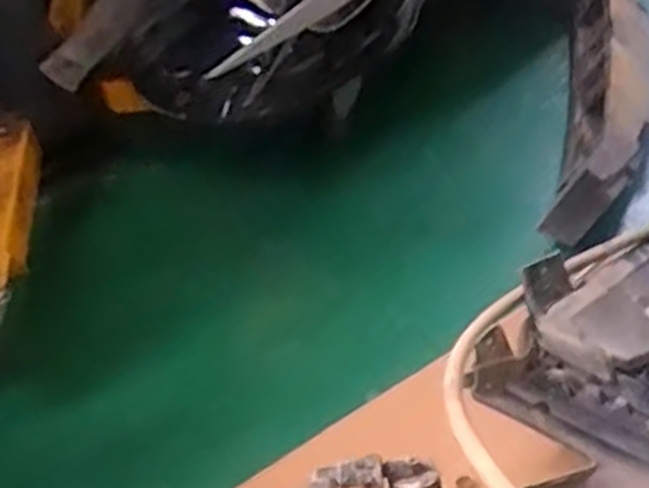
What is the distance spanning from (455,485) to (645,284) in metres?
0.276

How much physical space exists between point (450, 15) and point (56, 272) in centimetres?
68.1

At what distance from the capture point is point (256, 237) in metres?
1.225

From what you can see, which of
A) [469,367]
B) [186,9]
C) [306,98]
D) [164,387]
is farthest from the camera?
[186,9]

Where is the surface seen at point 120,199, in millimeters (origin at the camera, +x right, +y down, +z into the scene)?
(-284, -60, 1295)

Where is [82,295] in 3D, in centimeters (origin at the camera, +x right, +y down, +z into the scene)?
(-32.8, 7.5, 125.4)

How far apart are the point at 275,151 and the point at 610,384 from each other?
2.084 ft

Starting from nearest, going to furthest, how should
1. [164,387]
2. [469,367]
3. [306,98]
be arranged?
[469,367] → [164,387] → [306,98]

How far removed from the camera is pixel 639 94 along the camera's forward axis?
1133 millimetres

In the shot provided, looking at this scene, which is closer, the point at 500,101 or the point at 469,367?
the point at 469,367

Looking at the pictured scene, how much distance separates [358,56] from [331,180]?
178 mm

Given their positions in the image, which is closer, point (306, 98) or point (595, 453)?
point (595, 453)

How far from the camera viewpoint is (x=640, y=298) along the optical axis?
800 mm

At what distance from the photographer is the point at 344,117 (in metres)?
1.213

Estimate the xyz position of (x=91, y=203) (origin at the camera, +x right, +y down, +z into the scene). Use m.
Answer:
(-0.324, -0.053, 1.300)

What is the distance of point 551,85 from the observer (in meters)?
1.343

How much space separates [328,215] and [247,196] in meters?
0.124

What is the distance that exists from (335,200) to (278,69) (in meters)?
0.184

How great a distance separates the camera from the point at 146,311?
4.025ft

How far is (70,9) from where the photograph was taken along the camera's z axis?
156.3cm

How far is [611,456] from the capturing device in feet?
2.345

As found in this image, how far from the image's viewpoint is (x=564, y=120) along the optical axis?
1.299 metres

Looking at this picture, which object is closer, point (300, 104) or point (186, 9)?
point (300, 104)
